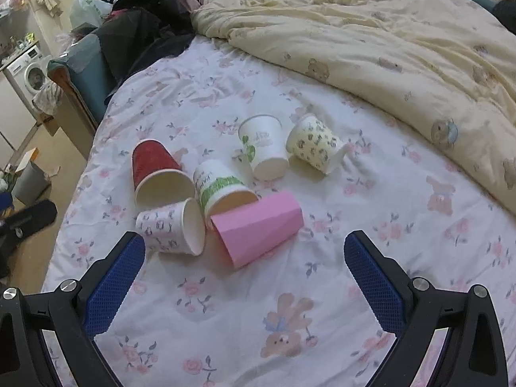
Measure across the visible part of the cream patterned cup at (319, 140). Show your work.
Actual span ~ 6.0 cm
Endpoints: (305, 162), (328, 127)
Span in pixels = sqrt((328 - 305)**2 + (162 - 127)**2) = 42 px
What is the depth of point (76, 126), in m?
0.81
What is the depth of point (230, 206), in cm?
27.8
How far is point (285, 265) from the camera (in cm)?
26.6
